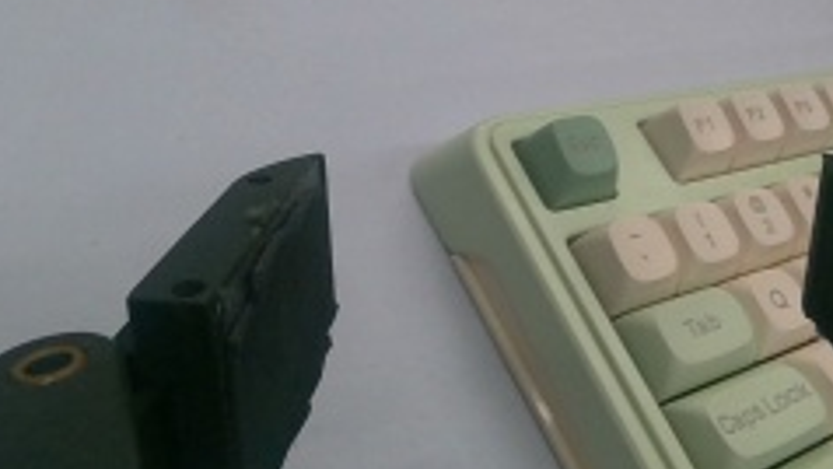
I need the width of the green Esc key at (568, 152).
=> 1.9cm
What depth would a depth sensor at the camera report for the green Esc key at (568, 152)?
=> 16.4cm
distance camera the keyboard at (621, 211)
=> 17.1cm
